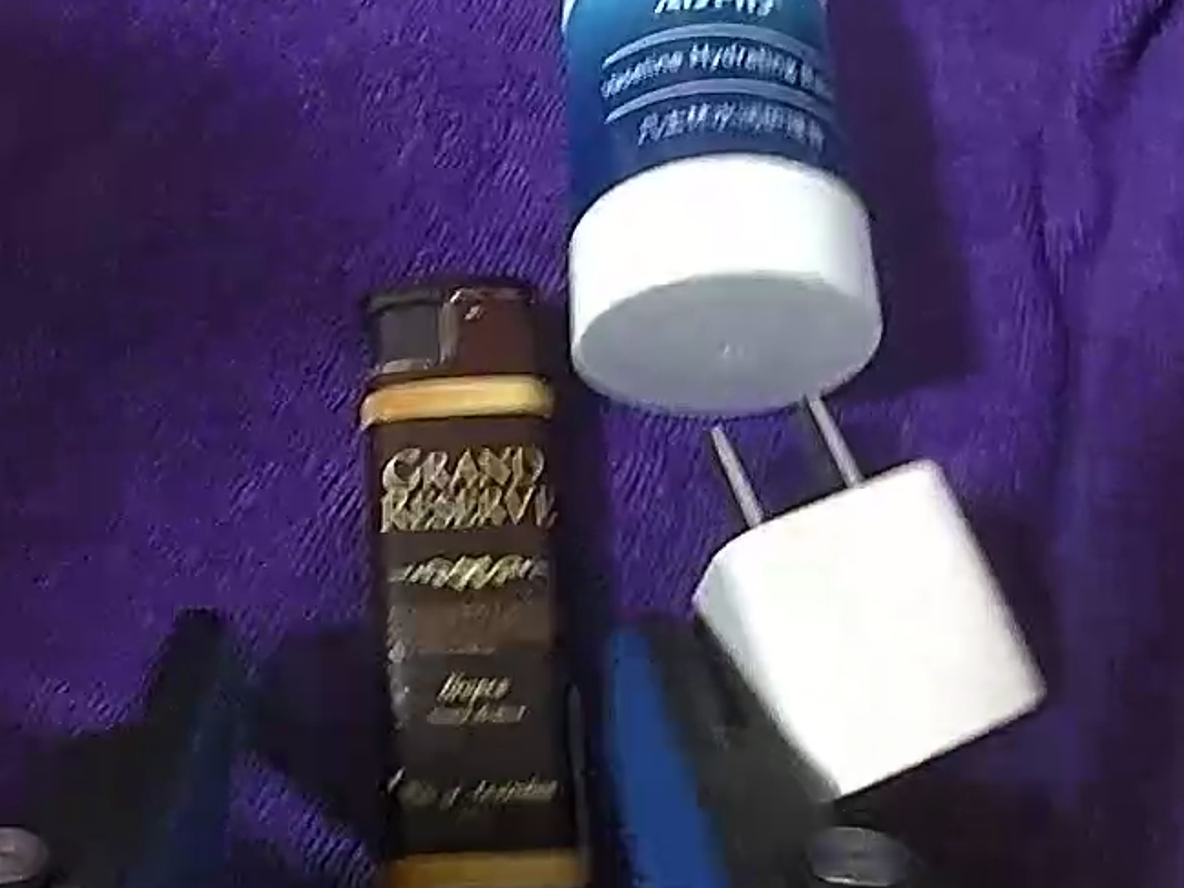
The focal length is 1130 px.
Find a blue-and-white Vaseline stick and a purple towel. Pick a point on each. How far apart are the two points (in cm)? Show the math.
Blue-and-white Vaseline stick: pixel (725, 290), depth ≈ 11.3 cm
Purple towel: pixel (197, 35), depth ≈ 18.1 cm
Difference across the image ≈ 8.4 cm
Depth difference = 18.1 - 11.3 = 6.8 cm
Straight-line distance = √(difference across the image² + depth difference²) = √(8.4² + 6.8²) = 10.8 cm
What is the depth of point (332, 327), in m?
0.152
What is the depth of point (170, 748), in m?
0.092
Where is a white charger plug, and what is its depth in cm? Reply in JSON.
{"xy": [856, 611], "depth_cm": 10.2}
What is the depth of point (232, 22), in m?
0.181
